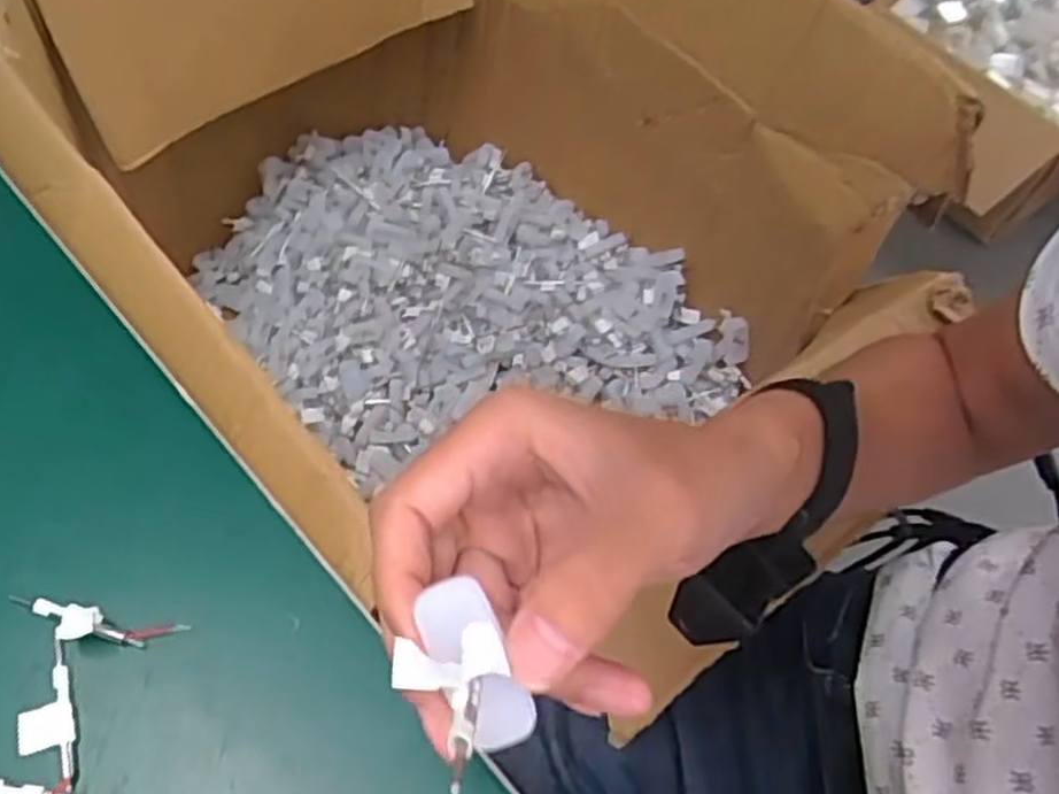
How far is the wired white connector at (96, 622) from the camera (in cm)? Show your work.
Endpoints: (11, 600), (189, 629)
True size ≈ 7.0 cm
Size in the image = sqrt((189 - 11)^2 + (629 - 600)^2) = 180 px
Focal length ≈ 880 px
Depth = focal length * true size / size in the image = 880 * 7.0 / 180 = 34.2 cm
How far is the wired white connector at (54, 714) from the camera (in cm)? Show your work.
Endpoints: (61, 644), (61, 782)
True size ≈ 5.1 cm
Size in the image = 782 - 644 = 138 px
Depth = focal length * true size / size in the image = 880 * 5.1 / 138 = 32.5 cm
